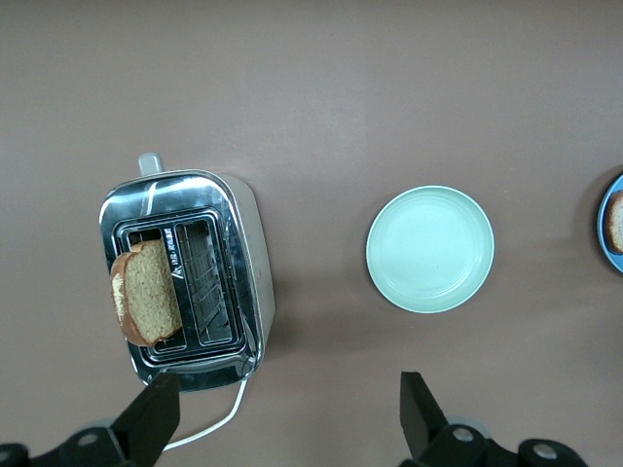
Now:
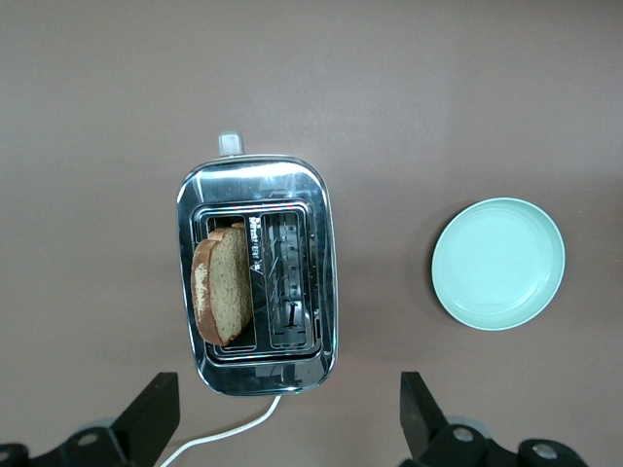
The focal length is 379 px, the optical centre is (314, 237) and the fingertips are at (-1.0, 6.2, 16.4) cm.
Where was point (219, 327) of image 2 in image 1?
[142, 329]
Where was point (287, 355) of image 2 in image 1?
[216, 351]
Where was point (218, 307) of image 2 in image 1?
[139, 312]
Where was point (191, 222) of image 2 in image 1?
[113, 238]
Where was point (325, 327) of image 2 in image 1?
[246, 322]
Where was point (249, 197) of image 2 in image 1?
[161, 210]
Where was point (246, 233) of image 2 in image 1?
[164, 243]
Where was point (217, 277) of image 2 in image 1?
[136, 284]
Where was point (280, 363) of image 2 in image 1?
[210, 359]
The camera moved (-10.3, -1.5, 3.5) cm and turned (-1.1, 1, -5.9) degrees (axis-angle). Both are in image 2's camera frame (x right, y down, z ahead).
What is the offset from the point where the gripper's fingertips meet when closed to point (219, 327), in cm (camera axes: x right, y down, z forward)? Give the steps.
Same point in image 1: (142, 329)
Lens distortion: small
With the camera's turn undone = (142, 329) rotated by (1.1, -1, 5.9) degrees = (126, 304)
Shift in x = 126 - 219 = -93 px
Pixels from centre = 126 - 314 = -188 px
Depth = (focal length * move right - pixels from centre * move ahead) / shift = (379 * (-10.3) - (-188) * 3.5) / (-93) = (-3903.7 - (-658)) / (-93) = -3245.7 / (-93) = 34.9 cm
Right of the camera = (x - centre x) * depth / focal length = (219 - 314) * 34.9 / 379 = -8.7 cm
Down from the camera = (y - centre y) * depth / focal length = (327 - 237) * 34.9 / 379 = 8.3 cm
From the fingertips = (right, down, depth) - fingertips = (-8.7, 8.3, 34.9) - (-1.0, 6.2, 16.4) = (-7.7, 2.1, 18.5) cm
Between the fingers? no
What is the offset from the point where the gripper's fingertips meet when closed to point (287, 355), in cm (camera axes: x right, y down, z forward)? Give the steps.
Same point in image 1: (216, 351)
Lens distortion: small
With the camera's turn undone = (216, 351) rotated by (1.1, -1, 5.9) degrees = (199, 333)
Shift in x = 199 - 287 = -88 px
Pixels from centre = 199 - 314 = -115 px
Depth = (focal length * move right - pixels from centre * move ahead) / shift = (379 * (-10.3) - (-115) * 3.5) / (-88) = (-3903.7 - (-402.5)) / (-88) = -3501.2 / (-88) = 39.8 cm
Right of the camera = (x - centre x) * depth / focal length = (287 - 314) * 39.8 / 379 = -2.8 cm
Down from the camera = (y - centre y) * depth / focal length = (355 - 237) * 39.8 / 379 = 12.4 cm
From the fingertips = (right, down, depth) - fingertips = (-2.8, 12.4, 39.8) - (-1.0, 6.2, 16.4) = (-1.8, 6.2, 23.4) cm
Between the fingers? no
